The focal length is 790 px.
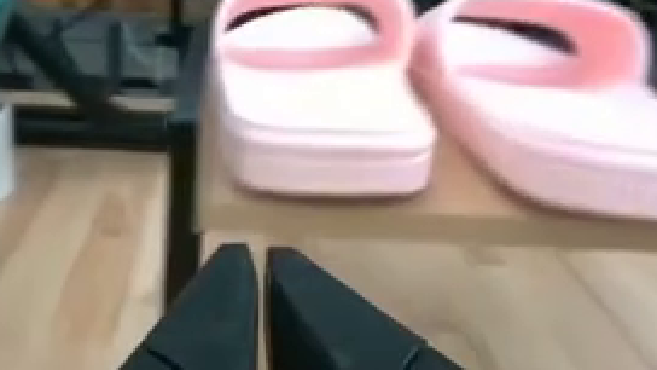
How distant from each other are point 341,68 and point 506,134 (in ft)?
0.329

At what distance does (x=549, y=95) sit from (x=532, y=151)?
0.084 m

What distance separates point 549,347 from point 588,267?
0.426ft

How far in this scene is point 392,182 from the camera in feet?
0.929

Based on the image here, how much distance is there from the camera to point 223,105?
11.92 inches

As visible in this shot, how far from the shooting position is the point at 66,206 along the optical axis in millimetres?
615

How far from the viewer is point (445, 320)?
20.40 inches

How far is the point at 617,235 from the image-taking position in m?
0.296

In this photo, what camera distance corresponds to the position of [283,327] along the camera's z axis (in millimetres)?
87

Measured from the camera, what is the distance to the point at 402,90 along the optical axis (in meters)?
0.339

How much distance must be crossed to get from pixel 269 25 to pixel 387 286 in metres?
0.226

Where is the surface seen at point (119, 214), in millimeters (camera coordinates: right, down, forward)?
(-168, 23, 616)

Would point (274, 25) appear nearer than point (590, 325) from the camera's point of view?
Yes

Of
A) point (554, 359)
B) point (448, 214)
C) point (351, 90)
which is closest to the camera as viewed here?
point (448, 214)

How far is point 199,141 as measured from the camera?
0.293 metres

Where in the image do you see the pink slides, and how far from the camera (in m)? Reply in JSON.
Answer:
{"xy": [472, 88], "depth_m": 0.359}

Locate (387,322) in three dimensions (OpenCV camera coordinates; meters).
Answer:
(0.006, 0.014, 0.082)

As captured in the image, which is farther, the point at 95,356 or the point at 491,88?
the point at 95,356
